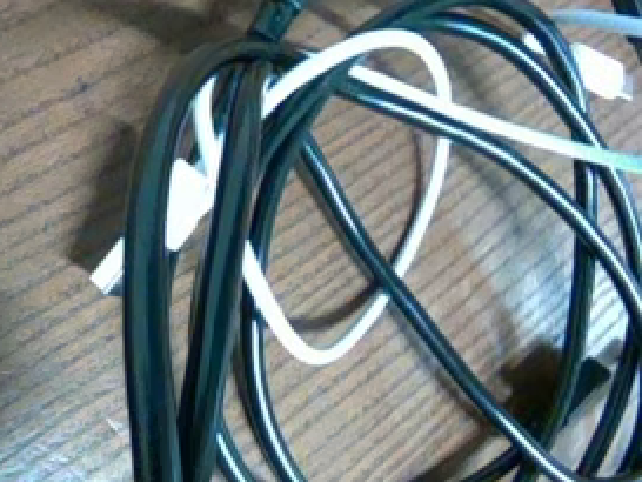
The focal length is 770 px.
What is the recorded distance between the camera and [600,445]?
8.43 inches

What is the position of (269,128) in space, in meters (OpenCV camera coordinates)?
(-0.010, -0.021, 0.147)

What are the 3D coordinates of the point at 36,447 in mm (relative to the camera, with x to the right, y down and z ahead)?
(-48, 35, 122)

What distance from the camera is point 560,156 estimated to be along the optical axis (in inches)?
8.81

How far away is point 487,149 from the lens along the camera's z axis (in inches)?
7.49

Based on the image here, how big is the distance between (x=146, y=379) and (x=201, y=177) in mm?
58

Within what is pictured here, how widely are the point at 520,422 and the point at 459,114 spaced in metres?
0.08

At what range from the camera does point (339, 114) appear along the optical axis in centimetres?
17.5

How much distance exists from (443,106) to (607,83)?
0.08 meters

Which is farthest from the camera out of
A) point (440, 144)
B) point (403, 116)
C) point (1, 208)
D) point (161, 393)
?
point (440, 144)

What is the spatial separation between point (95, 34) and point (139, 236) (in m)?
0.06

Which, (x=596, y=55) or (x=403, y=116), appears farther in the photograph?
(x=596, y=55)

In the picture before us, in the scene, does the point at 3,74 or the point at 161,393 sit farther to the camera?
the point at 3,74

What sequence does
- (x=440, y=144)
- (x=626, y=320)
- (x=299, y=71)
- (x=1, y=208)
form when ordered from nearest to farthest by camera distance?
1. (x=1, y=208)
2. (x=299, y=71)
3. (x=440, y=144)
4. (x=626, y=320)

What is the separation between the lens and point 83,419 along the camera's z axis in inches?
5.04

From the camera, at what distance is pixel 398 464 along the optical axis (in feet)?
0.58

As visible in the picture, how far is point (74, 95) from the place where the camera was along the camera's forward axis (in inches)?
5.27

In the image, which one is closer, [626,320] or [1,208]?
[1,208]

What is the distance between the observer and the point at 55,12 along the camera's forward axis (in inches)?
5.24

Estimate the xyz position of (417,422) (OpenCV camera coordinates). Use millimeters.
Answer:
(22, 42, 182)

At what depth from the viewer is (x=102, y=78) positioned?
13.8cm

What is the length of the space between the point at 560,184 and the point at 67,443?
153 mm
